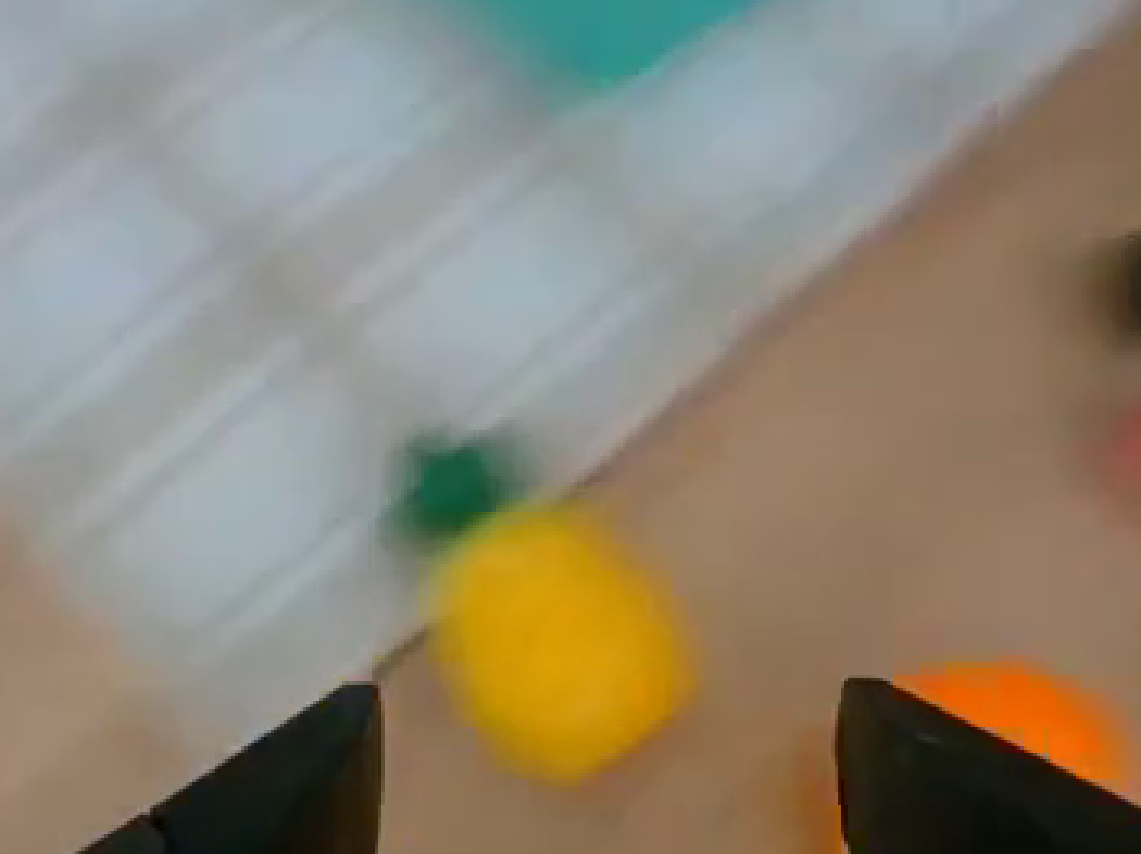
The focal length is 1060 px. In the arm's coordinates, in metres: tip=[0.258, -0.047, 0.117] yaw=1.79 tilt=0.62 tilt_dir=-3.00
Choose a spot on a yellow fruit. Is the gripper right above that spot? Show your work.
Yellow fruit: at (555, 637)
Spot straight below the gripper: (509, 778)
Error right in the picture ≈ 0.008 m
Error up in the picture ≈ 0.025 m
Picture right, in the arm's axes = (cos(yaw), sin(yaw)) = (cos(1.79), sin(1.79)) = (-0.217, 0.976)
Picture up, in the arm's axes = (-sin(yaw), cos(yaw)) = (-0.976, -0.217)
Move = error right * picture right + error up * picture up = 0.008 * (-0.217, 0.976) + 0.025 * (-0.976, -0.217) = (-0.026, 0.002) m
Goal = tip + move = (0.258, -0.047) + (-0.026, 0.002) = (0.232, -0.045) m
Length of the move = sqrt((-0.026)^2 + 0.002^2) = 0.026 m
Lined up (within 0.02 m)? 0.026 >= 0.02, so no
